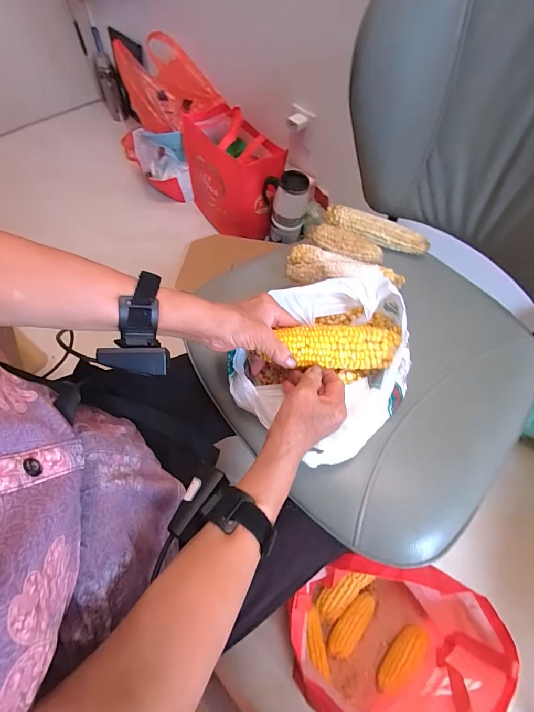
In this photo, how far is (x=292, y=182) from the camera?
0.97 m

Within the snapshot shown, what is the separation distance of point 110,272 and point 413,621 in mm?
832

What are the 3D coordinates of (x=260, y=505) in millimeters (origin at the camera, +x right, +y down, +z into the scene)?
(-5, 128, 296)

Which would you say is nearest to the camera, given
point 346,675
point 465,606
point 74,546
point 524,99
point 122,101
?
point 74,546

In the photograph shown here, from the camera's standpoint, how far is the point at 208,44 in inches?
45.28

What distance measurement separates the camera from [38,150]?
55.17 inches

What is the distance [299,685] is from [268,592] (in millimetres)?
464

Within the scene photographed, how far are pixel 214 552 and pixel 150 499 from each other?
3.63 inches

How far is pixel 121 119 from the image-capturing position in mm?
1534

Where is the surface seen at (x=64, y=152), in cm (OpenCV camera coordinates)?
(-83.6, -83.8, 141.9)

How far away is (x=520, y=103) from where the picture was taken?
42.2 cm

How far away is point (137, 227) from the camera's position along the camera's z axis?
4.400 feet

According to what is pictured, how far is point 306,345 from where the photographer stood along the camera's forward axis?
401 millimetres

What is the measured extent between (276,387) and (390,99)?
0.44 m

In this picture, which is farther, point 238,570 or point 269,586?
point 269,586

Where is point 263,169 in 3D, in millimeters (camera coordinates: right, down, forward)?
(-9, -515, 950)

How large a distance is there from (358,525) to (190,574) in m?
0.21

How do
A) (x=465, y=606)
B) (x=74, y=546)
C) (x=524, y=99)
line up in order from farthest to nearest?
(x=465, y=606) > (x=524, y=99) > (x=74, y=546)

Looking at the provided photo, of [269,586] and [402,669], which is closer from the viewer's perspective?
[269,586]

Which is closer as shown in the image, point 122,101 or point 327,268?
point 327,268

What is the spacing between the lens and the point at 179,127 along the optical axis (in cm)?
108.8

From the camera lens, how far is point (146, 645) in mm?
219

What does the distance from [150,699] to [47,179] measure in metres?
1.69
